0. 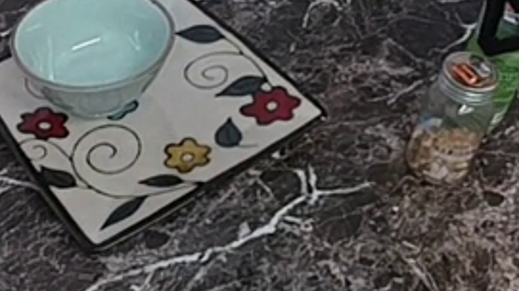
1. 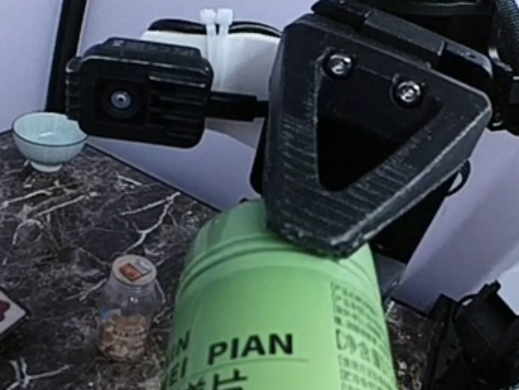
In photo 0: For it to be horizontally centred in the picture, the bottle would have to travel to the left.
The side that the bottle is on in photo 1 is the left.
